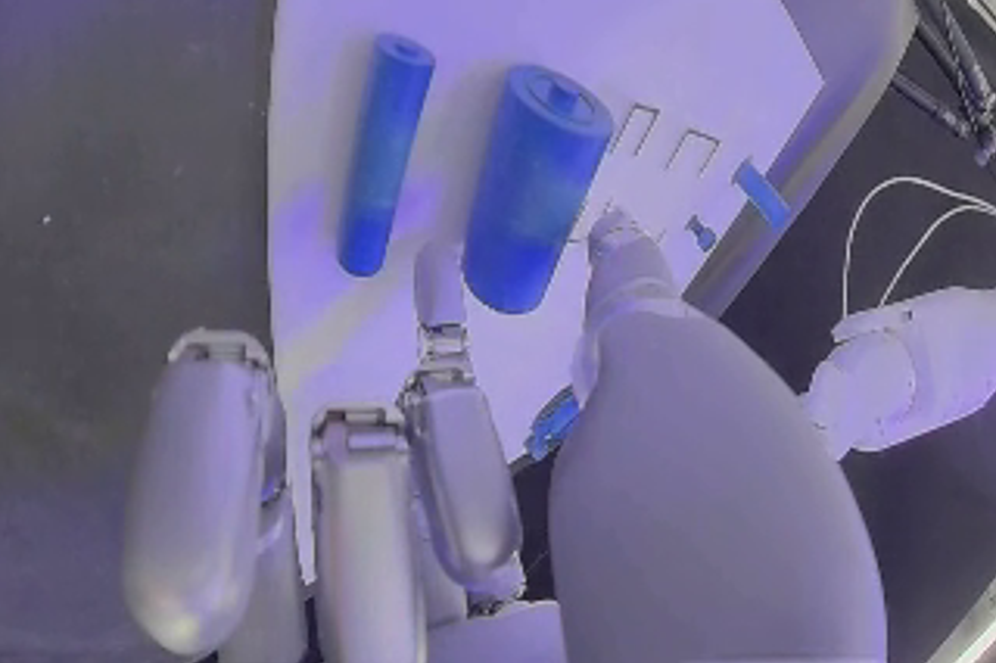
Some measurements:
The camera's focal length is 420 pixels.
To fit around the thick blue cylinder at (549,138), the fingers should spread 1.1 in.
